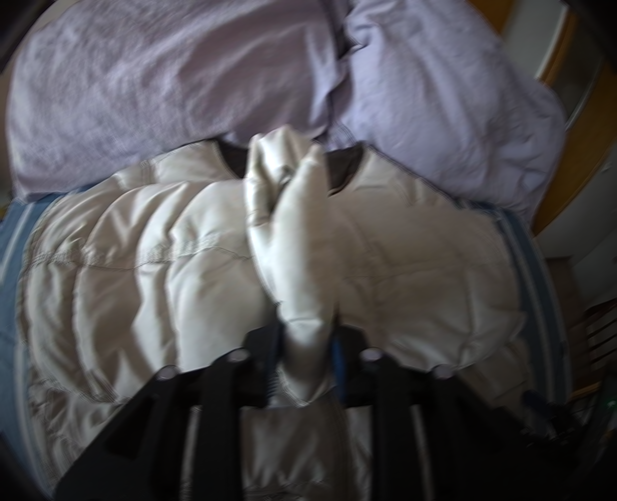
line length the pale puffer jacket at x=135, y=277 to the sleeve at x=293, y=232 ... 0.121 meters.
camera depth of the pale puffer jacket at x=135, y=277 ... 0.132 meters.
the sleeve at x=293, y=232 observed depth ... 0.097 meters.
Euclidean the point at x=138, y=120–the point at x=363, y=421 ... 0.346 meters.
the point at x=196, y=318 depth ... 0.119 meters.
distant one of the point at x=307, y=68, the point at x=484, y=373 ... The point at x=307, y=68.
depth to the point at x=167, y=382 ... 0.057 meters.
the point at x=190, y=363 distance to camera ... 0.112 meters.
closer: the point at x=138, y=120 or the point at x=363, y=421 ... The point at x=363, y=421.
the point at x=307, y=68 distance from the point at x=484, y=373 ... 0.382 meters.
